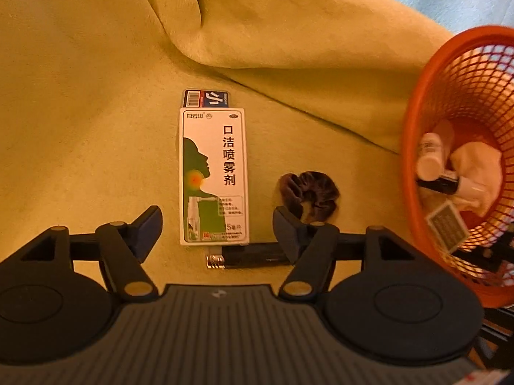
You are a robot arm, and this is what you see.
Prompt: Which direction, as seen by the camera, would carry the small blue-and-white packet at (206, 98) away from the dark purple velvet scrunchie rather than toward it: left or right?
Response: left

Prompt: For a time-of-flight sensor at the lens, would the dark tube or the small blue-and-white packet at (206, 98) return its echo later? Answer the dark tube or the small blue-and-white packet at (206, 98).
Response: the small blue-and-white packet

Prompt: Which side of the dark tube would I tap, left or right as seen in the image, to move it farther from the black lighter?
Response: left

Prompt: Would the dark tube need a longer hook than the small blue-and-white packet at (206, 98) to pull it in to the camera?
Response: no

Prompt: To move the dark tube toward the frame edge it is already nearest, should the wrist yaw left or right?
Response: left

Prompt: Sweeping the small blue-and-white packet at (206, 98) away from the dark purple velvet scrunchie means moving it which way in the image, right or left?
Response: left

